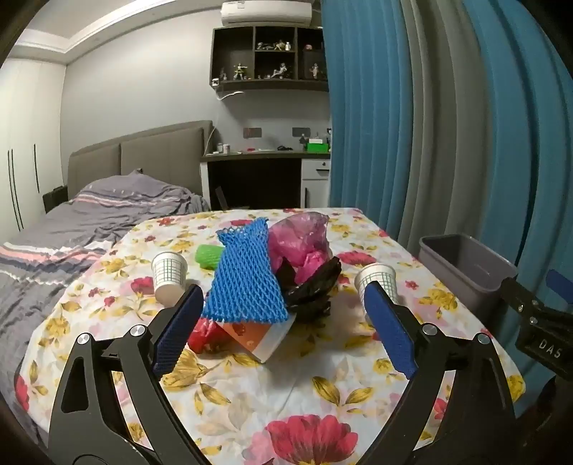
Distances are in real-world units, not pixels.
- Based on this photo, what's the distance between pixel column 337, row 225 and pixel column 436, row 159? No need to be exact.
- Best guess: 38 cm.
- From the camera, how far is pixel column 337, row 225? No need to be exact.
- I'd estimate 63 cm.
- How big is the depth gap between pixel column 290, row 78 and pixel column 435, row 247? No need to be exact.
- My estimate is 111 cm.
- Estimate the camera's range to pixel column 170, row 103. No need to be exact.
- Estimated at 166 cm.
